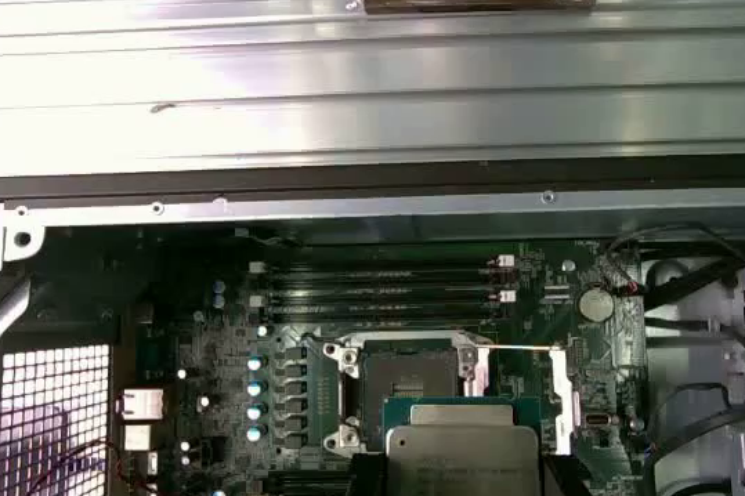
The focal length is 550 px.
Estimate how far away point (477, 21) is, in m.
0.379
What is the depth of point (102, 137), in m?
0.375
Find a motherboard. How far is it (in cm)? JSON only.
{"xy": [282, 348], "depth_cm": 33.3}
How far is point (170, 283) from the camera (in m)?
0.340
